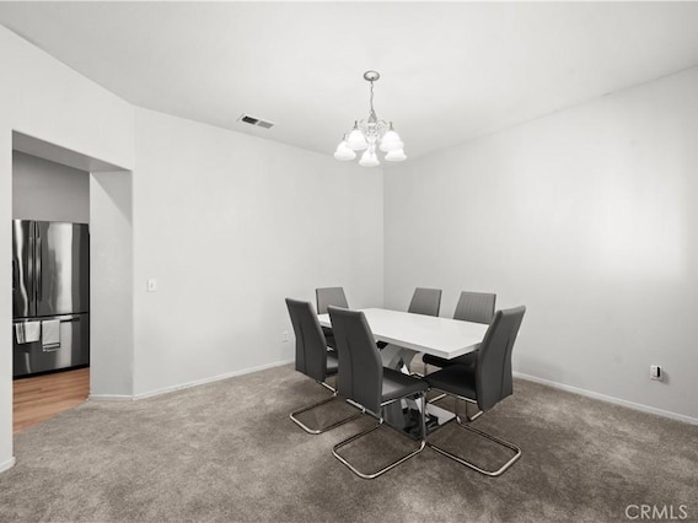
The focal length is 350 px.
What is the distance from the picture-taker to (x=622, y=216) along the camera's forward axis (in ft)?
10.1

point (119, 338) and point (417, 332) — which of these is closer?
point (417, 332)

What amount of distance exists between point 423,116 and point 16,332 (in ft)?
16.8

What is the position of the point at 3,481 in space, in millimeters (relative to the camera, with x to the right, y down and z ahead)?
(-2076, 1327, 2200)

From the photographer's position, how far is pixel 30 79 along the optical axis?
8.32 ft

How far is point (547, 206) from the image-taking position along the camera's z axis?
11.9 feet

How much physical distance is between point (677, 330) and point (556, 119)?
2.26 m

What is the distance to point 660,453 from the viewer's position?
2.27 m

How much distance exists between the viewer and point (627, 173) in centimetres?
305

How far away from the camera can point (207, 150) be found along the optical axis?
3.99 m

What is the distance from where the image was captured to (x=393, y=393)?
7.33 ft

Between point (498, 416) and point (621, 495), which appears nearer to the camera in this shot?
point (621, 495)

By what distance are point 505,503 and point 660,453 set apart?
1.32 meters

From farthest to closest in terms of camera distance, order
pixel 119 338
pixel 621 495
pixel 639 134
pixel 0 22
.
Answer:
pixel 119 338
pixel 639 134
pixel 0 22
pixel 621 495

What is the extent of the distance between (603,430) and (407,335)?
169cm

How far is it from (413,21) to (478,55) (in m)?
0.66

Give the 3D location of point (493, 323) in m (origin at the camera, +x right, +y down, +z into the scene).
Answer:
(0.86, 0.37, 2.05)

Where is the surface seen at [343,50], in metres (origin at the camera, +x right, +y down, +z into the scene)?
(-0.04, -1.51, 2.51)

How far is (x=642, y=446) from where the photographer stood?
7.75 feet

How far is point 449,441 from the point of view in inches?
98.5

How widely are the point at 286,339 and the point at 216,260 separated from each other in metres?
1.35

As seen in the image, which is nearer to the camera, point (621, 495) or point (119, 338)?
point (621, 495)

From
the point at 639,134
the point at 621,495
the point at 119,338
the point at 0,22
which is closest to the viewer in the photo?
the point at 621,495
